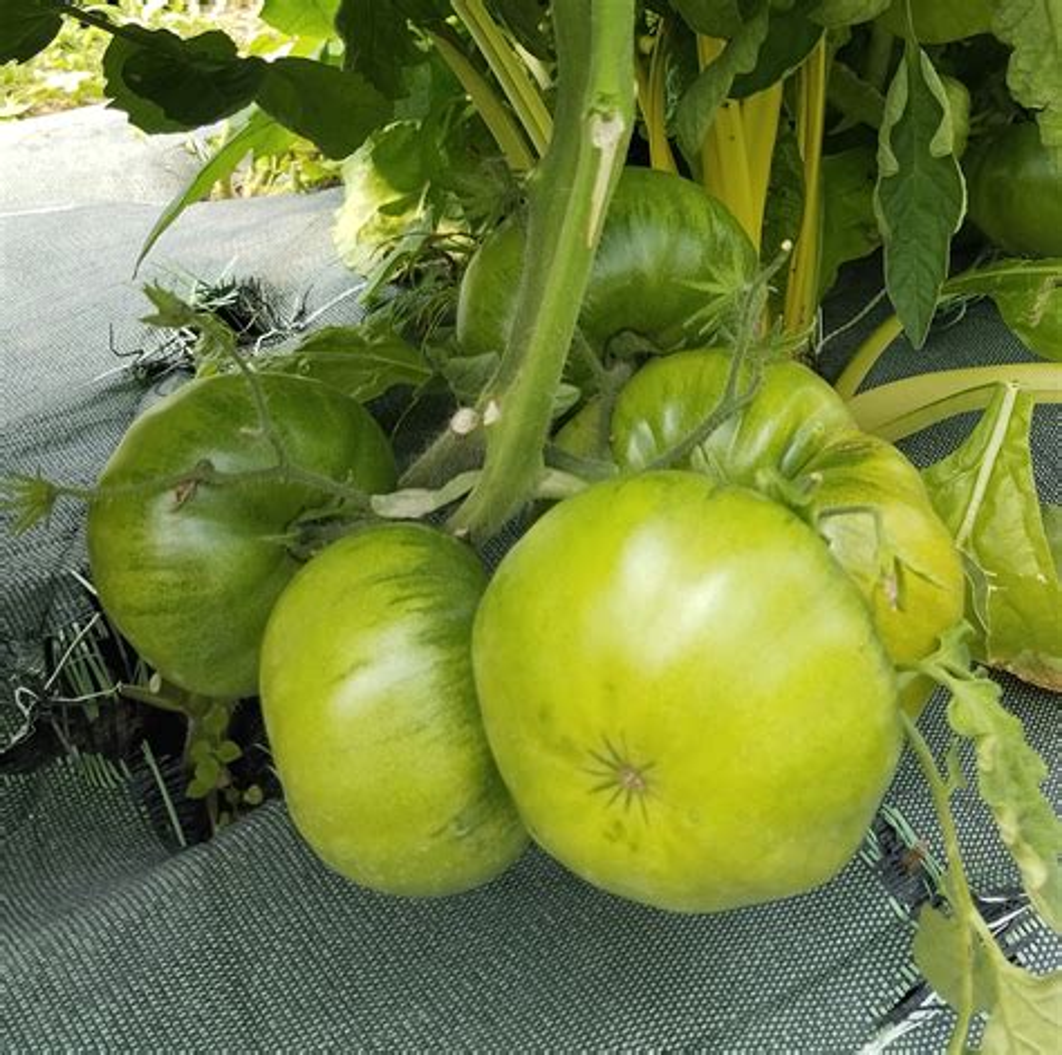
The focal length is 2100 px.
Input: Ignore everything else; how wide is the green tomato at (684, 695) in cm?
Output: My estimate is 10.0 cm.
Input: What is the longest measurement of the green leaf at (917, 191) in cm?
Output: 9.3 cm or so.
Input: Tell me the distance from the viewpoint to the green tomato at (684, 695). (Unit: cm)
Output: It's about 45.2 cm away.
